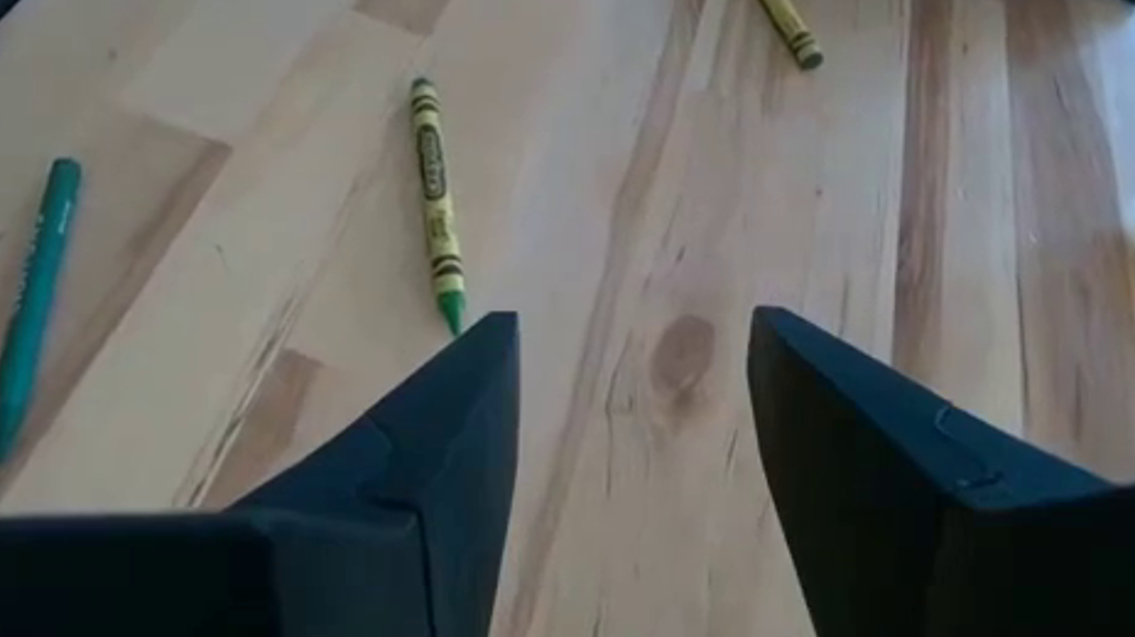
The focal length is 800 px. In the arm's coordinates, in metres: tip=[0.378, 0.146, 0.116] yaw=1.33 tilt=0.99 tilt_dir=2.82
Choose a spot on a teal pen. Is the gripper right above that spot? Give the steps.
Teal pen: at (55, 224)
Spot straight below the gripper: (537, 542)
Error right in the image ≈ -0.139 m
Error up in the image ≈ 0.076 m
Image right, in the arm's axes = (cos(yaw), sin(yaw)) = (cos(1.33), sin(1.33)) = (0.238, 0.971)
Image up, in the arm's axes = (-sin(yaw), cos(yaw)) = (-0.971, 0.238)
Move = error right × image right + error up × image up = -0.139 × (0.238, 0.971) + 0.076 × (-0.971, 0.238) = (-0.107, -0.117) m
Target = tip + move = (0.378, 0.146) + (-0.107, -0.117) = (0.271, 0.029) m
Length of the move = √((-0.107)² + (-0.117)²) = 0.159 m
Lined up (within 0.02 m)? 0.159 ≥ 0.02, so no
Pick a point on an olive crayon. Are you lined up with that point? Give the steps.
Olive crayon: at (447, 265)
Spot straight below the gripper: (537, 542)
Error right in the image ≈ -0.028 m
Error up in the image ≈ 0.073 m
Image right, in the arm's axes = (cos(yaw), sin(yaw)) = (cos(1.33), sin(1.33)) = (0.238, 0.971)
Image up, in the arm's axes = (-sin(yaw), cos(yaw)) = (-0.971, 0.238)
Move = error right × image right + error up × image up = -0.028 × (0.238, 0.971) + 0.073 × (-0.971, 0.238) = (-0.078, -0.010) m
Target = tip + move = (0.378, 0.146) + (-0.078, -0.010) = (0.300, 0.136) m
Length of the move = √((-0.078)² + (-0.010)²) = 0.079 m
Lined up (within 0.02 m)? 0.079 ≥ 0.02, so no
